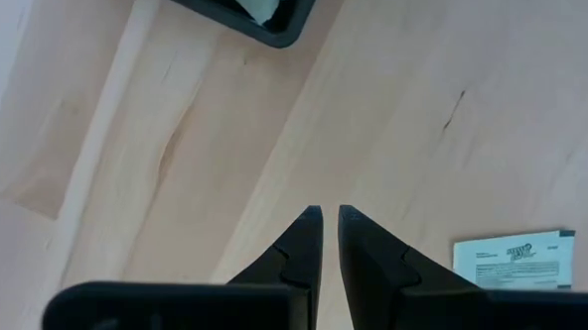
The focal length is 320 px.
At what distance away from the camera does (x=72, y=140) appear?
6.74 inches

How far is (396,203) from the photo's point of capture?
172mm

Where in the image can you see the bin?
(229, 5)

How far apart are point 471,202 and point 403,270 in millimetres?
130

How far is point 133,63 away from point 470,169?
0.601 ft

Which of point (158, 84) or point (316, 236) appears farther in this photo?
point (158, 84)

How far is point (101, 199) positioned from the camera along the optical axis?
0.578 ft

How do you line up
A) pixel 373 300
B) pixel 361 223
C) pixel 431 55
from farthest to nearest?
pixel 431 55 → pixel 361 223 → pixel 373 300

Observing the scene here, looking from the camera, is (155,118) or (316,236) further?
(155,118)

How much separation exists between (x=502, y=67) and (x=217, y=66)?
0.467 ft

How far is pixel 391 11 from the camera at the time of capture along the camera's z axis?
15.6 cm

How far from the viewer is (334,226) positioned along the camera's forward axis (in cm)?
17.5

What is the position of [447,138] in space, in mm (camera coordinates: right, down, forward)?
(79, -14, 166)

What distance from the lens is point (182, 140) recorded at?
0.170 m

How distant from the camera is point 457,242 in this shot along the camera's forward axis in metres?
0.175

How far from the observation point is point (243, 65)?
16.2cm

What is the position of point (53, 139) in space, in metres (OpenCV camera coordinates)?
(-0.131, -0.014, 0.171)

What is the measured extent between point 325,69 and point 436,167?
0.077 metres
